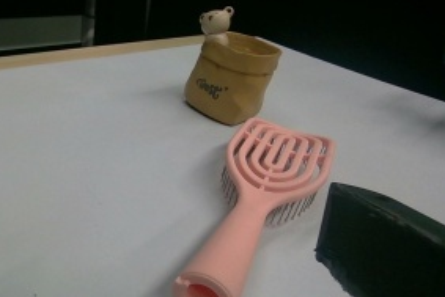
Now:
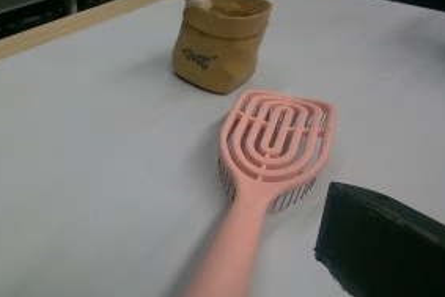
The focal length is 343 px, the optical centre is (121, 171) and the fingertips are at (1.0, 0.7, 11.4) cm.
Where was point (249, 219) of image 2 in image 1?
[251, 218]
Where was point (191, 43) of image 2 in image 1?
[205, 74]
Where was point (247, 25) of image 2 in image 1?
[259, 63]
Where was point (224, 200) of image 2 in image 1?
[225, 208]
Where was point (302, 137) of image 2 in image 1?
[303, 160]
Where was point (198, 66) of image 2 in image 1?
[210, 96]
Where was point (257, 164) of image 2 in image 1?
[260, 176]
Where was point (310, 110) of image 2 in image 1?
[311, 141]
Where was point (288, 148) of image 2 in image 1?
[290, 167]
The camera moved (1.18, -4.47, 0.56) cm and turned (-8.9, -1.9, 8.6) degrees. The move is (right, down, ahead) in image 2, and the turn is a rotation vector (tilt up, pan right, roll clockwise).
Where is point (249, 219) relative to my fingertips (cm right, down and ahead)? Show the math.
In image 1: (251, 218)
Lens distortion: small
Corrected for the turn = (251, 218) rotated by (8.9, 1.9, -8.6) degrees = (265, 144)
Shift in y = 144 - 219 = -75 px
Pixels from centre = 144 - 171 = -27 px
Depth = (focal length * move down - pixels from centre * move ahead) / shift = (343 * (-4.47) - (-27) * 0.56) / (-75) = (-1533.21 - (-15.12)) / (-75) = -1518.09 / (-75) = 20.2 cm
Right of the camera = (x - centre x) * depth / focal length = (249 - 121) * 20.2 / 343 = 7.5 cm
Down from the camera = (y - centre y) * depth / focal length = (219 - 171) * 20.2 / 343 = 2.8 cm
Offset = (right, down, depth) - fingertips = (7.5, 2.8, 20.2) - (1.0, 0.7, 11.4) = (6.5, 2.1, 8.8) cm
Between the fingers? no
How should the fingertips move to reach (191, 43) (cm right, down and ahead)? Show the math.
In image 1: (205, 74)
Lens distortion: small
Corrected for the turn = (205, 74) rotated by (8.9, 1.9, -8.6) degrees = (202, -1)
Shift in y = -1 - 43 = -44 px
Pixels from centre = -1 - 171 = -172 px
Depth = (focal length * move down - pixels from centre * move ahead) / shift = (343 * (-4.47) - (-172) * 0.56) / (-44) = (-1533.21 - (-96.32)) / (-44) = -1436.89 / (-44) = 32.7 cm
Right of the camera: about 6.7 cm
Down from the camera: about -12.4 cm
Offset = (right, down, depth) - fingertips = (6.7, -12.4, 32.7) - (1.0, 0.7, 11.4) = (5.7, -13.1, 21.3) cm
Between the fingers? no
